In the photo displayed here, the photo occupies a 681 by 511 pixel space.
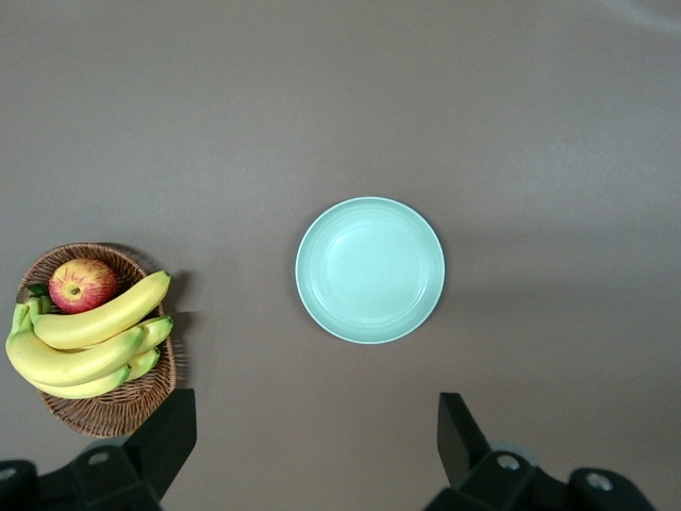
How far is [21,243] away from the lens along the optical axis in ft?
1.900

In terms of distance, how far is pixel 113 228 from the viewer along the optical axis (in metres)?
0.574

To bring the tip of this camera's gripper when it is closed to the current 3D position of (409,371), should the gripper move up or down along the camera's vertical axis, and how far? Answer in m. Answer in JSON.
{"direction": "down", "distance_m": 0.096}

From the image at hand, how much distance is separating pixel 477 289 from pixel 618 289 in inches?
7.80

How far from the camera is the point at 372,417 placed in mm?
599

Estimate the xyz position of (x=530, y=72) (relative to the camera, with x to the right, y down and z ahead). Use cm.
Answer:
(24.6, -24.7, 54.0)

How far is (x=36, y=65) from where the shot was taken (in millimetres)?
551

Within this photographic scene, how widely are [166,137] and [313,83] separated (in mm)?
213

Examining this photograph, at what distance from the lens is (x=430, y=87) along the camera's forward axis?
545mm

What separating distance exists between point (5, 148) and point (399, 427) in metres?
0.677

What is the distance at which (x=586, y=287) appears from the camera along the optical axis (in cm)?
57.2

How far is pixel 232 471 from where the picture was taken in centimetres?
61.4

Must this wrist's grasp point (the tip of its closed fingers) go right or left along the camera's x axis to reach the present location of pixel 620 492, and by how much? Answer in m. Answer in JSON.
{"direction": "right", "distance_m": 0.073}

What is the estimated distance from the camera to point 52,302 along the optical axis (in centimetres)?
54.4

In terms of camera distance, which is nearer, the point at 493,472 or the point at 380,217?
the point at 493,472

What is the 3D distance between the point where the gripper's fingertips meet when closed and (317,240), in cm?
40.8

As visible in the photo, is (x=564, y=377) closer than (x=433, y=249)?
No

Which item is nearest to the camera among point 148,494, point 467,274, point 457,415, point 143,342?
point 148,494

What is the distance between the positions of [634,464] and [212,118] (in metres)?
0.778

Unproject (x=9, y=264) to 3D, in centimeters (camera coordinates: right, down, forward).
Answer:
(-47.8, 0.6, 58.3)

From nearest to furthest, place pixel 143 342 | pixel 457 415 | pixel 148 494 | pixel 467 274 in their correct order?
pixel 148 494
pixel 457 415
pixel 143 342
pixel 467 274

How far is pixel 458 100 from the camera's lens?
54.6 cm

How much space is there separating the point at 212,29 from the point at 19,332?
0.463m

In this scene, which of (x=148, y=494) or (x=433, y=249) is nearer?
(x=148, y=494)

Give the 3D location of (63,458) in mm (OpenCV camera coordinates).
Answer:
(-421, 298, 614)

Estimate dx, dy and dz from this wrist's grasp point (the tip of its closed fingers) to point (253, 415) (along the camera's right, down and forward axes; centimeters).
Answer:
(-12.2, 16.6, 43.9)

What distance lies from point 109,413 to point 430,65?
66.4 cm
